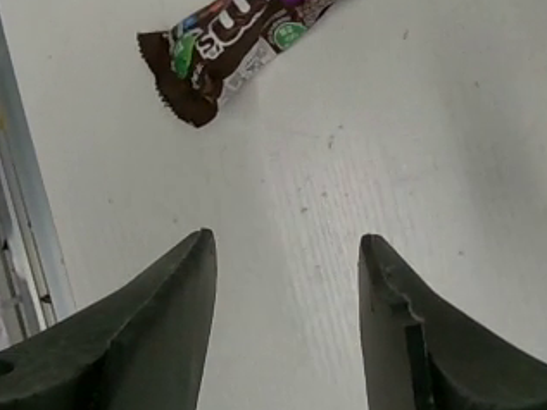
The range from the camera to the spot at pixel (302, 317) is 31 centimeters.
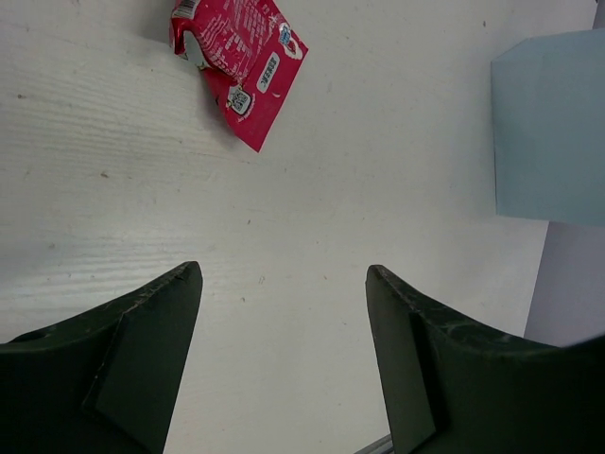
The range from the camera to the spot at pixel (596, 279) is 68 centimeters.
